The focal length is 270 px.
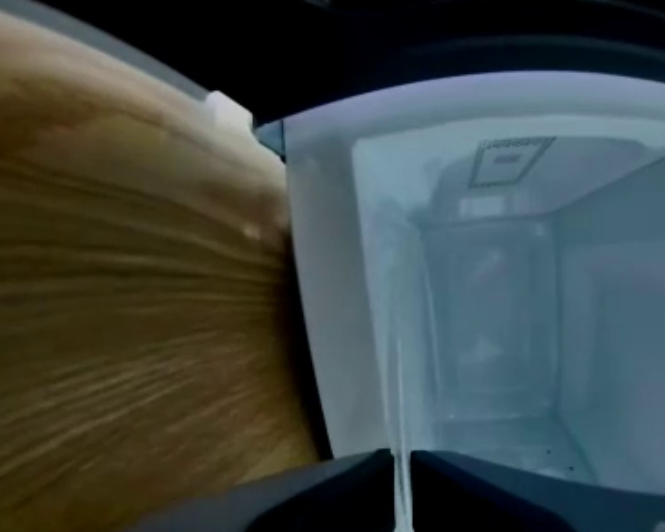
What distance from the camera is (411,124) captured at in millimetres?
96

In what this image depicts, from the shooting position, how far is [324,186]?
0.362 feet

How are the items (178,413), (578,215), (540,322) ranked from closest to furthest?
(178,413) → (578,215) → (540,322)

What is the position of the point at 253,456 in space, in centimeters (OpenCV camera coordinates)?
(-3.3, 6.9, 8.9)

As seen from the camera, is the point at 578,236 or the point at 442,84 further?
the point at 578,236

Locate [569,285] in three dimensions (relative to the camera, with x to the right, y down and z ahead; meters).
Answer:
(0.266, 0.012, 0.238)

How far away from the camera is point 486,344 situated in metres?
0.300

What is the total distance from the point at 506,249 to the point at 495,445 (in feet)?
0.811

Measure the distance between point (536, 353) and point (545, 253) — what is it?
0.429ft

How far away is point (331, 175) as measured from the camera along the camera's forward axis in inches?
4.29

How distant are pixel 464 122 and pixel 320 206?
63 millimetres

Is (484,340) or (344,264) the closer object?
(344,264)

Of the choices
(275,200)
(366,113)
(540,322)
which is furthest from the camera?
(540,322)

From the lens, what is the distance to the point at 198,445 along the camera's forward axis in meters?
0.072

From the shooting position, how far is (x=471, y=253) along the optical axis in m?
0.311

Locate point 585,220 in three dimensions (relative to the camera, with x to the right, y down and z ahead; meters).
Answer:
(0.236, -0.056, 0.194)

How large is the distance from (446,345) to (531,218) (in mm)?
197

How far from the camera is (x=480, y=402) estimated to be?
0.293m

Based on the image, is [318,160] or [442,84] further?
[318,160]

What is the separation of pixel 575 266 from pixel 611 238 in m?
0.078

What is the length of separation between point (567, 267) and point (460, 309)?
0.141 metres

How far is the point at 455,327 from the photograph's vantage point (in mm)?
316

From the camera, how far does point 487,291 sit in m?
0.303
